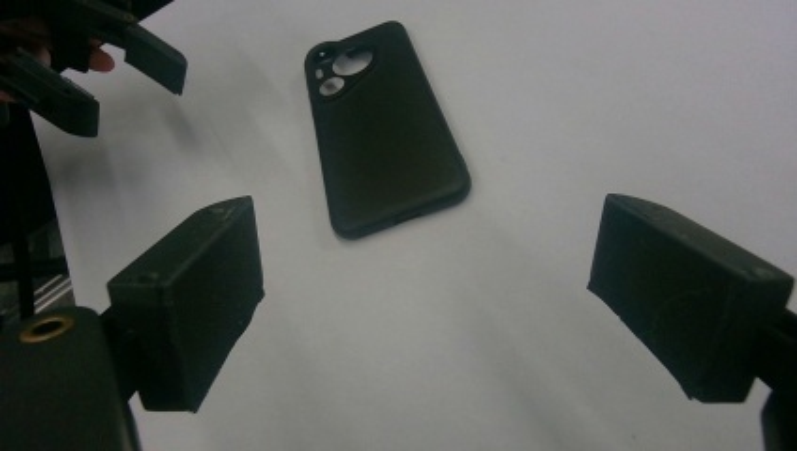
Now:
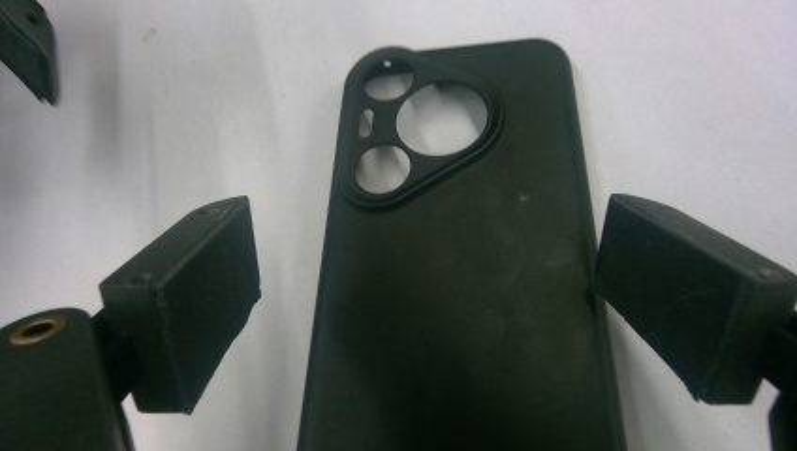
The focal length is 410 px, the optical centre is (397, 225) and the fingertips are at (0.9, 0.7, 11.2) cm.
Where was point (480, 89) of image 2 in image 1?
[367, 47]
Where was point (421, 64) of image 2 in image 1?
[338, 45]
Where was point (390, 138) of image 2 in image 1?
[331, 75]
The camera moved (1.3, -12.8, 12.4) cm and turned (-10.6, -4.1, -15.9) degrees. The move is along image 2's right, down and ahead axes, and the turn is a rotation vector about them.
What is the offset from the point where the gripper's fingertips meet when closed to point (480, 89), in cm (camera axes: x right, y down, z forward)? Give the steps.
Match in image 1: (367, 47)
Lens distortion: small
With the camera's turn undone = (367, 47) rotated by (10.6, 4.1, 15.9) degrees = (461, -49)
Parallax in y = -49 - 89 = -138 px
Pixels from centre = -49 - 225 = -274 px
Depth = (focal length × move down - pixels from centre × move ahead) / parallax = (410 × (-12.8) - (-274) × 12.4) / (-138) = (-5248 - (-3397.6)) / (-138) = -1850.4 / (-138) = 13.4 cm
Right of the camera = (x - centre x) × depth / focal length = (480 - 397) × 13.4 / 410 = 2.7 cm
Down from the camera = (y - centre y) × depth / focal length = (89 - 225) × 13.4 / 410 = -4.4 cm
Offset = (right, down, depth) - fingertips = (2.7, -4.4, 13.4) - (0.9, 0.7, 11.2) = (1.8, -5.1, 2.2) cm
Between the fingers? no
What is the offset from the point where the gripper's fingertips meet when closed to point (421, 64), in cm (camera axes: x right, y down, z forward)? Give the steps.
Match in image 1: (338, 45)
Lens distortion: small
With the camera's turn undone = (338, 45) rotated by (10.6, 4.1, 15.9) degrees = (431, -59)
Parallax in y = -59 - 64 = -123 px
Pixels from centre = -59 - 225 = -284 px
Depth = (focal length × move down - pixels from centre × move ahead) / parallax = (410 × (-12.8) - (-284) × 12.4) / (-123) = (-5248 - (-3521.6)) / (-123) = -1726.4 / (-123) = 14.0 cm
Right of the camera = (x - centre x) × depth / focal length = (421 - 397) × 14.0 / 410 = 0.8 cm
Down from the camera = (y - centre y) × depth / focal length = (64 - 225) × 14.0 / 410 = -5.5 cm
Offset = (right, down, depth) - fingertips = (0.8, -5.5, 14.0) - (0.9, 0.7, 11.2) = (-0.1, -6.2, 2.8) cm
Between the fingers? no
